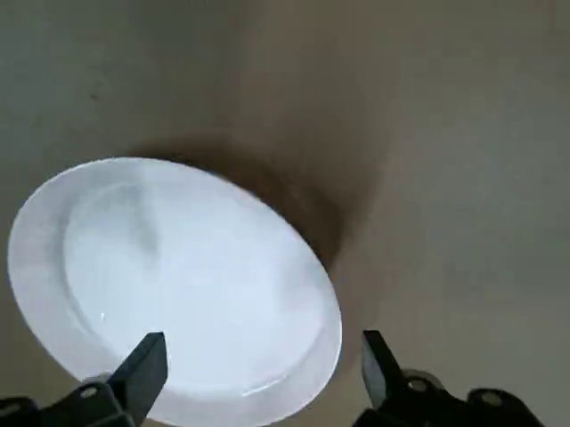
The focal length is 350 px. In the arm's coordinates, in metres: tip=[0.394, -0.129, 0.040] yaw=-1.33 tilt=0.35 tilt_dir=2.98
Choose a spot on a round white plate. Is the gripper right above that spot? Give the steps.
Round white plate: at (127, 248)
Where the gripper would land: (280, 286)
Error right in the image ≈ -0.086 m
Error up in the image ≈ 0.017 m
Image right, in the arm's axes = (cos(yaw), sin(yaw)) = (cos(-1.33), sin(-1.33)) = (0.238, -0.971)
Image up, in the arm's axes = (-sin(yaw), cos(yaw)) = (0.971, 0.238)
Move = error right · image right + error up · image up = -0.086 · (0.238, -0.971) + 0.017 · (0.971, 0.238) = (-0.004, 0.088) m
Goal = tip + move = (0.394, -0.129) + (-0.004, 0.088) = (0.390, -0.041) m
Distance to move = √((-0.004)² + 0.088²) = 0.088 m
Lined up (within 0.02 m)? 0.088 ≥ 0.02, so no
